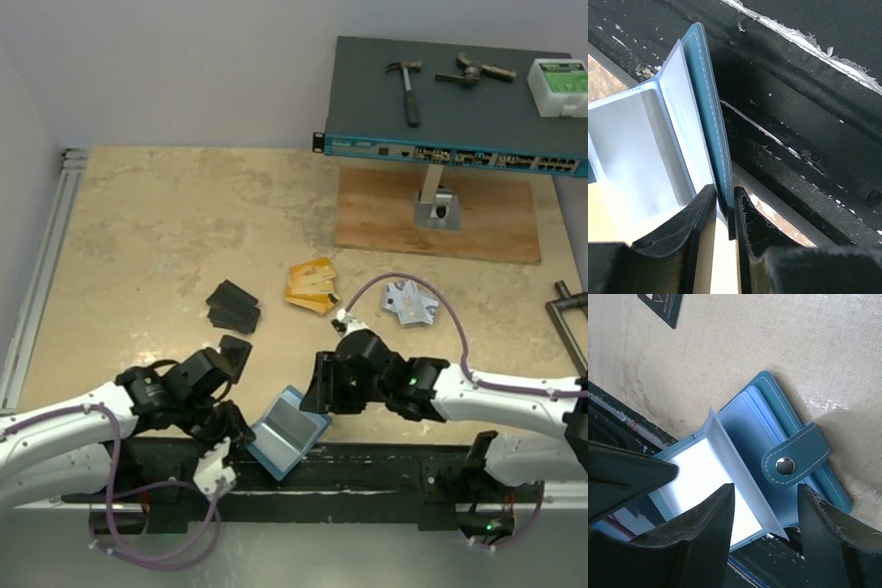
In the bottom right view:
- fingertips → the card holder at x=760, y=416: 4.8 centimetres.
